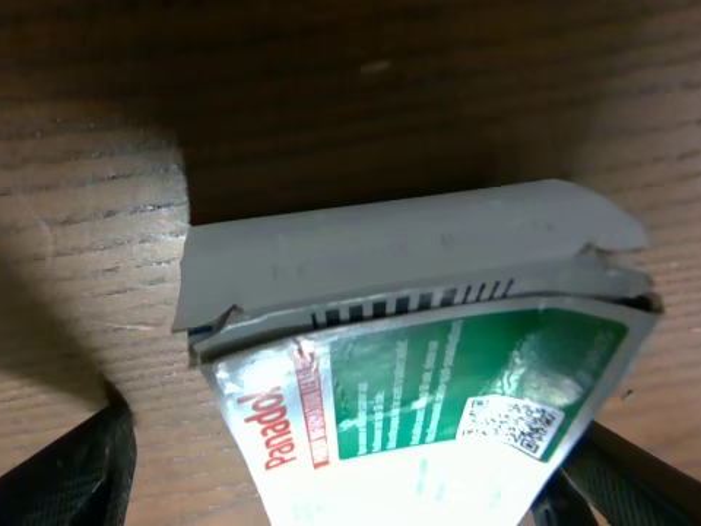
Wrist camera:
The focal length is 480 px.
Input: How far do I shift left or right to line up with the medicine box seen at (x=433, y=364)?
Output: 0.016 meters to the right
